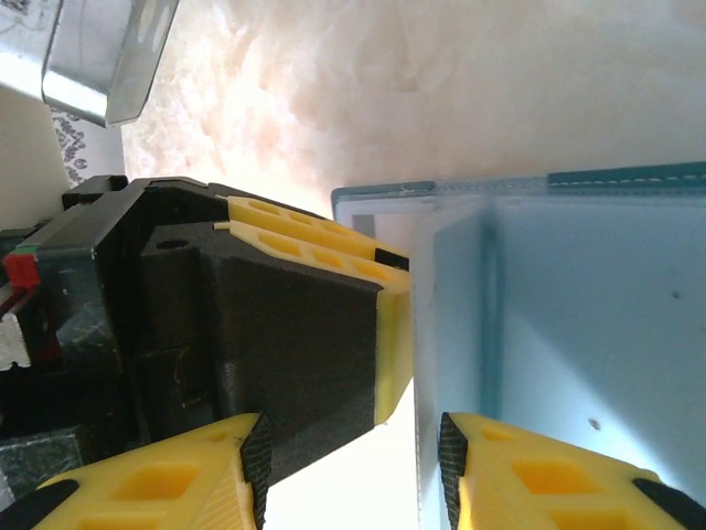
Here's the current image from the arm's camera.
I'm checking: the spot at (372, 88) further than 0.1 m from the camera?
Yes
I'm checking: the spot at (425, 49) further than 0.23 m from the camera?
No
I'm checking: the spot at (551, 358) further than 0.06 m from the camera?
Yes
